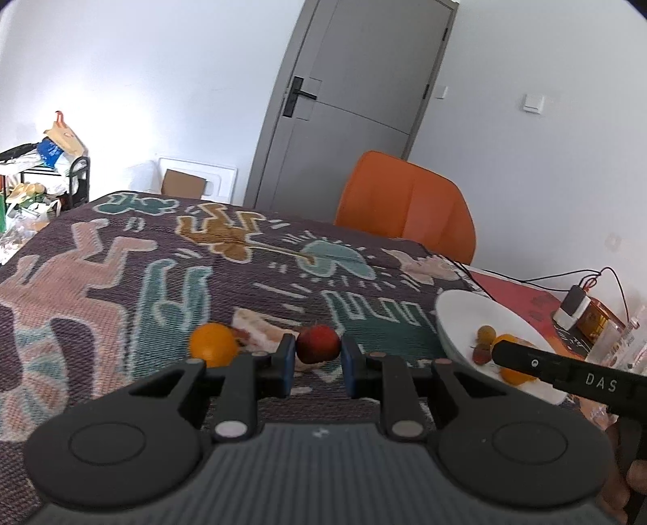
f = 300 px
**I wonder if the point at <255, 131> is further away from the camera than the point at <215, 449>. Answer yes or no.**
Yes.

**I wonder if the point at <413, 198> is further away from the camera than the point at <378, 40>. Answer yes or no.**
No.

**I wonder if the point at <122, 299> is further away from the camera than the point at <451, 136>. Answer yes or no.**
No.

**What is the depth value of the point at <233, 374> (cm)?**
~8.6 cm.

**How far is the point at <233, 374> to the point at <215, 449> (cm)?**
~3.5 cm.

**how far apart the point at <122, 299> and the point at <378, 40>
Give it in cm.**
~177.4 cm.

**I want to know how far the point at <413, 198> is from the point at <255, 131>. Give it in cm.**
~102.0 cm.

